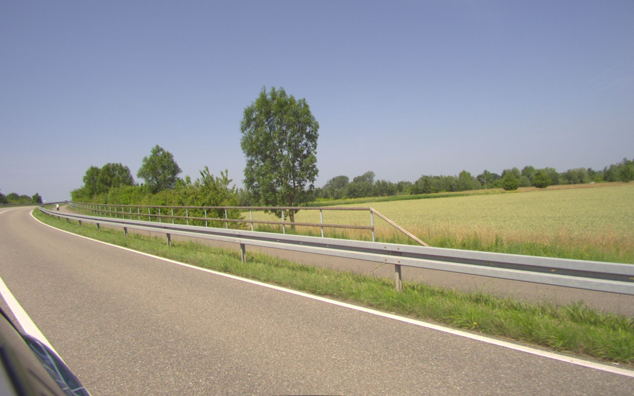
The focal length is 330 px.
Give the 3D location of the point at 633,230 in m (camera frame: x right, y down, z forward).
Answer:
(13.78, 1.41, 14.10)

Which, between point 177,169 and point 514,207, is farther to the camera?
point 514,207

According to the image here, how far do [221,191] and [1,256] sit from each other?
1118 centimetres

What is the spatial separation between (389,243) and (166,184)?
71.4 ft

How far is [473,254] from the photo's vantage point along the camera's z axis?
25.5 ft

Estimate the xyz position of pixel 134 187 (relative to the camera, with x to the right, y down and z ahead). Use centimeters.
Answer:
(-1616, -79, 3008)

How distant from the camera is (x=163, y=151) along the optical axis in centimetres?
2535

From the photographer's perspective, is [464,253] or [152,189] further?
[152,189]

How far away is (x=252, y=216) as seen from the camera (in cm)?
1391

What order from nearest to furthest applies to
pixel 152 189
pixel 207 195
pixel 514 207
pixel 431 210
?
pixel 207 195 → pixel 152 189 → pixel 514 207 → pixel 431 210

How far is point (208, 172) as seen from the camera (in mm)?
20472

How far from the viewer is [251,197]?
51.2ft

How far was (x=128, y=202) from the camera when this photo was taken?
28252 millimetres

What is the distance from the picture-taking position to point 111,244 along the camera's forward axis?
10976 millimetres

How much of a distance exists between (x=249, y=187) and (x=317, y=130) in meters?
4.09

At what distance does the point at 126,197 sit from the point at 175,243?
70.9ft

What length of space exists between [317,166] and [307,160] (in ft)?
1.64

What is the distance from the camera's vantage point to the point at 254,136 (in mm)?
14045

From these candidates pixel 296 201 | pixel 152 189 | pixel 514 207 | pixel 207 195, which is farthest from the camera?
pixel 514 207

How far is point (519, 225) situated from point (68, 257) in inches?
803

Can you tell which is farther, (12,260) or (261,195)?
(261,195)

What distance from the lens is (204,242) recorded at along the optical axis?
35.0 ft

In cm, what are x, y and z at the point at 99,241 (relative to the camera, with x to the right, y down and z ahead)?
(-775, 158, 1202)
